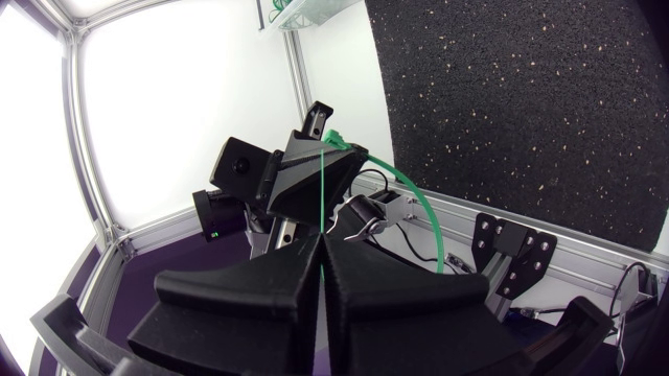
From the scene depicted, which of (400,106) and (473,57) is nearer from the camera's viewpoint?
(473,57)

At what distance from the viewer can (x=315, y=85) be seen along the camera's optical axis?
0.72 metres

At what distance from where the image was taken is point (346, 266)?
0.07m

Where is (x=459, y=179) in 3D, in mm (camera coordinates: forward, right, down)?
(385, 246, 5)

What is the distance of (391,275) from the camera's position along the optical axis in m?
0.05

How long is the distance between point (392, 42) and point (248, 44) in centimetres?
48.8

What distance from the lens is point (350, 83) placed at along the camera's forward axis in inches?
22.56

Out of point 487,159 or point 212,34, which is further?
point 212,34

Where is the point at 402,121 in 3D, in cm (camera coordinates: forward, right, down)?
(46.2, 16.1, -11.2)

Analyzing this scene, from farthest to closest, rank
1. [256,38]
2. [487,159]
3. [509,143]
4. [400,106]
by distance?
[256,38] > [400,106] > [487,159] > [509,143]

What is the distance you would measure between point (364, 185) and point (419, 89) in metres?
0.29

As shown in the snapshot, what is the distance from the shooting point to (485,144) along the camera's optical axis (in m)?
0.32

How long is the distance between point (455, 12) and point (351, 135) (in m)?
0.43

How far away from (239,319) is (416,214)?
0.49 meters

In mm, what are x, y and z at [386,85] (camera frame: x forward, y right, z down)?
(463, 130, -192)

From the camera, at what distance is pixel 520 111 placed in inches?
9.77

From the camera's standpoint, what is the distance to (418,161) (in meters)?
0.46

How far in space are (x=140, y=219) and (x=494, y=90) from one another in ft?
3.04

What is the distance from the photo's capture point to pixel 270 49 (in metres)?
0.70

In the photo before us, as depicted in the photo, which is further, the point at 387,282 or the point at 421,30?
the point at 421,30

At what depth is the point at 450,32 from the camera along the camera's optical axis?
0.30 m

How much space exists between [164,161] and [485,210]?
0.81 m

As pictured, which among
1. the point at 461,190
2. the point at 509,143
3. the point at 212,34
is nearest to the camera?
the point at 509,143
